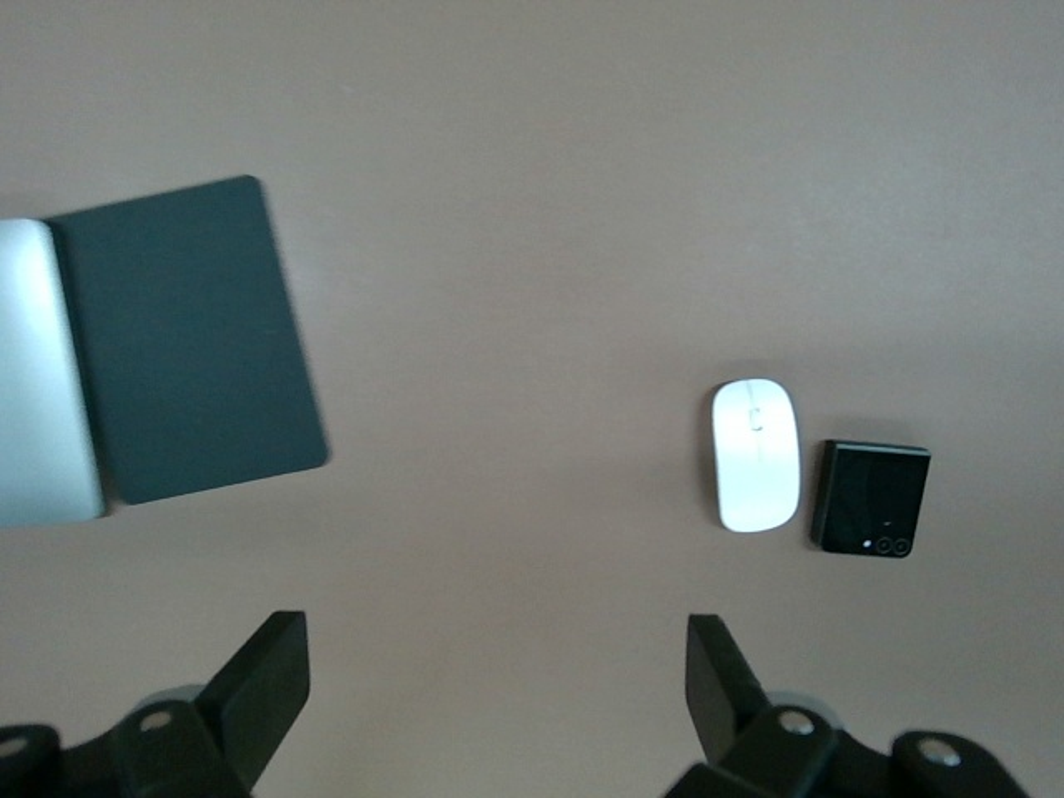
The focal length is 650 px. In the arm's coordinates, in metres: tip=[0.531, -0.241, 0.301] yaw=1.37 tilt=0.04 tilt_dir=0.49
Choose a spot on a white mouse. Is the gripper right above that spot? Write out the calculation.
White mouse: at (755, 431)
Where the gripper would land: (512, 441)
Offset right in the picture ≈ 0.171 m
Offset up in the picture ≈ 0.007 m
Picture right, in the arm's axes = (cos(yaw), sin(yaw)) = (cos(1.37), sin(1.37)) = (0.199, 0.980)
Picture up, in the arm's axes = (-sin(yaw), cos(yaw)) = (-0.980, 0.199)
Move = offset right × picture right + offset up × picture up = 0.171 × (0.199, 0.980) + 0.007 × (-0.980, 0.199) = (0.027, 0.169) m
New position = tip + move = (0.531, -0.241) + (0.027, 0.169) = (0.558, -0.072) m
Distance to move = √(0.027² + 0.169²) = 0.171 m
Lined up (within 0.02 m)? 0.171 ≥ 0.02, so no
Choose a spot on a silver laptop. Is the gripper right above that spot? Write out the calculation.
Silver laptop: at (50, 477)
Where the gripper would land: (512, 441)
Offset right in the picture ≈ -0.327 m
Offset up in the picture ≈ -0.016 m
Picture right, in the arm's axes = (cos(yaw), sin(yaw)) = (cos(1.37), sin(1.37)) = (0.199, 0.980)
Picture up, in the arm's axes = (-sin(yaw), cos(yaw)) = (-0.980, 0.199)
Move = offset right × picture right + offset up × picture up = -0.327 × (0.199, 0.980) + (-0.016) × (-0.980, 0.199) = (-0.049, -0.324) m
New position = tip + move = (0.531, -0.241) + (-0.049, -0.324) = (0.482, -0.565) m
Distance to move = √((-0.049)² + (-0.324)²) = 0.328 m
Lined up (within 0.02 m)? 0.328 ≥ 0.02, so no
